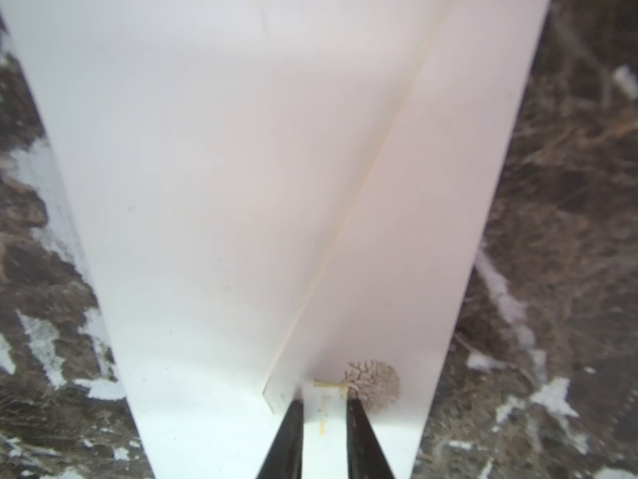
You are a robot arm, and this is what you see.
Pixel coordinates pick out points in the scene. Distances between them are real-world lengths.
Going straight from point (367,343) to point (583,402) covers 7 cm.
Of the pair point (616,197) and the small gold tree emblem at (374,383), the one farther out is the small gold tree emblem at (374,383).
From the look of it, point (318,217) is 7 cm from the camera.
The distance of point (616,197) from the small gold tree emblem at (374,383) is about 8 cm.
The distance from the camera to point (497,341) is 8 cm.
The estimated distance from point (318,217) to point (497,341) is 6 cm.
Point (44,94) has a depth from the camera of 7 cm.
